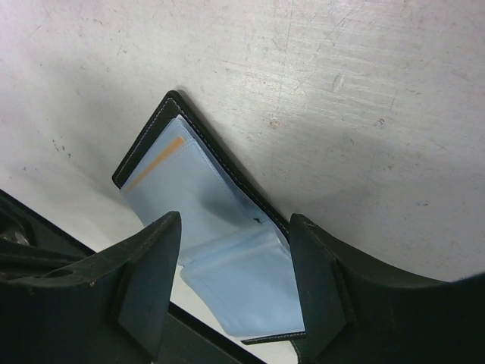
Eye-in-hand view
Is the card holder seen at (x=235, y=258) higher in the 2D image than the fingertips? No
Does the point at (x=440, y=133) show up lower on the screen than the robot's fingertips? No
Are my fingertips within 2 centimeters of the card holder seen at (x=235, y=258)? No
